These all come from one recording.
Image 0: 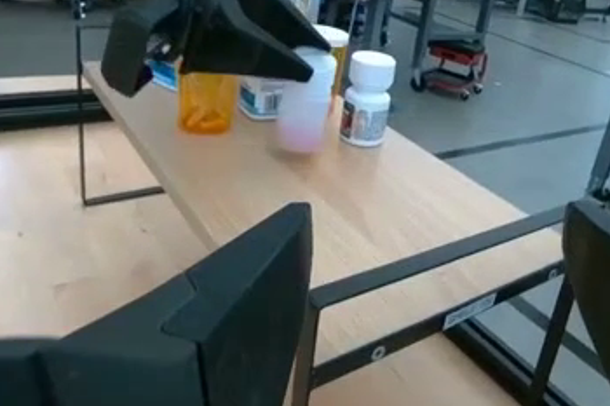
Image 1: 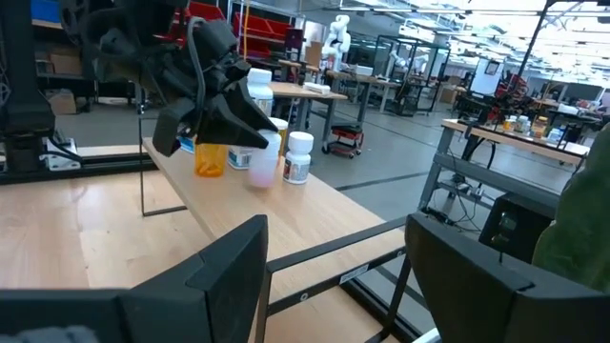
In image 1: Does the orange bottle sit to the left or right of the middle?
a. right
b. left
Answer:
b.
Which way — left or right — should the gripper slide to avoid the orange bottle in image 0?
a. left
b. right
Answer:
b.
